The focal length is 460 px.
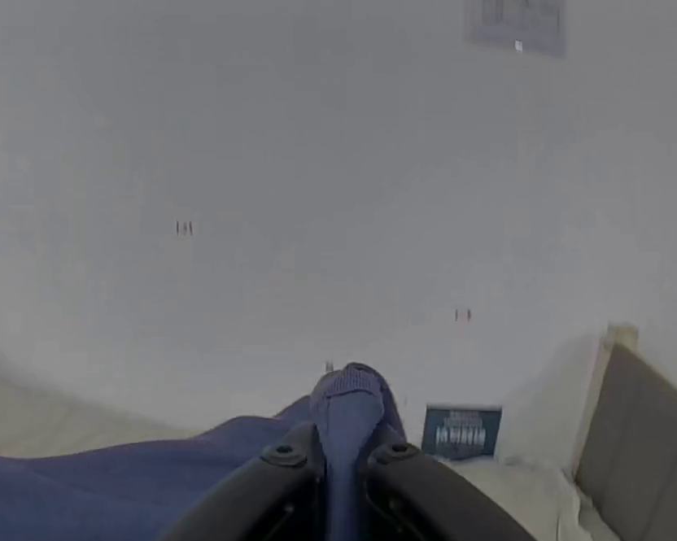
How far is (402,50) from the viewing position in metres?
0.85

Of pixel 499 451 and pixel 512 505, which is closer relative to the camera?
pixel 512 505

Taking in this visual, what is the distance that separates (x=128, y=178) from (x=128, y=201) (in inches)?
2.00

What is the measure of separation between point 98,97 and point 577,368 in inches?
49.45

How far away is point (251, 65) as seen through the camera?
2.874 feet

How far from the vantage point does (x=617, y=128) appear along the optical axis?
33.26 inches

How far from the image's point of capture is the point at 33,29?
884mm

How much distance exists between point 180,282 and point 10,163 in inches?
22.09

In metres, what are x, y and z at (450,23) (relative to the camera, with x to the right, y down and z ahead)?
(0.228, -0.496, 0.829)

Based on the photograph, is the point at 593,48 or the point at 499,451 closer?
the point at 593,48

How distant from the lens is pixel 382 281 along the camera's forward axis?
951mm

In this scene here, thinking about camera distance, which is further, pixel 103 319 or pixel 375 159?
pixel 103 319

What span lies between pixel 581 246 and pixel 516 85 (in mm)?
371

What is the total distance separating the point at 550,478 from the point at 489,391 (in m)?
0.24

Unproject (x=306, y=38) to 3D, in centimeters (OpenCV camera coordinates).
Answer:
(-6.7, -46.8, 85.7)

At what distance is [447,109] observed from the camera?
34.20 inches

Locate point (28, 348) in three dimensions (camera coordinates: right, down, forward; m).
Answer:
(-0.829, 0.228, 1.057)

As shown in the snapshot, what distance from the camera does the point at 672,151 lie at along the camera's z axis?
33.11 inches

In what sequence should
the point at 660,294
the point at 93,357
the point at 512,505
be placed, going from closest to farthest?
the point at 512,505 < the point at 660,294 < the point at 93,357

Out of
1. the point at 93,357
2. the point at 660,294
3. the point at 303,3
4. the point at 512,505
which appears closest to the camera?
the point at 512,505

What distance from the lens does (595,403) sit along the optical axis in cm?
85.2

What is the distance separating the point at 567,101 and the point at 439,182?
33.0 centimetres

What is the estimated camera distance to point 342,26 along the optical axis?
2.778 feet
